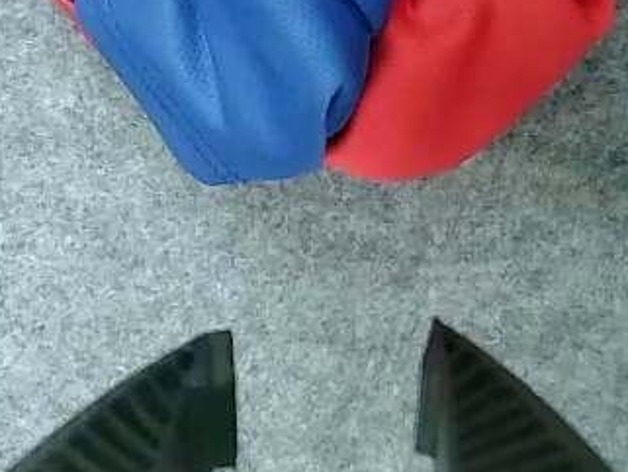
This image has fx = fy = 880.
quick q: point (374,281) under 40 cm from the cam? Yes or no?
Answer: yes
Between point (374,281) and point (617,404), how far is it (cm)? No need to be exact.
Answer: 7 cm
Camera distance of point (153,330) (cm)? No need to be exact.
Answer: 26 cm
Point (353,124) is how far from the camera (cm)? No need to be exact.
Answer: 20 cm
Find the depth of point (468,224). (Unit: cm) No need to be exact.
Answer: 24 cm
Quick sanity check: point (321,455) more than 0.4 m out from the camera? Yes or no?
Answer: no
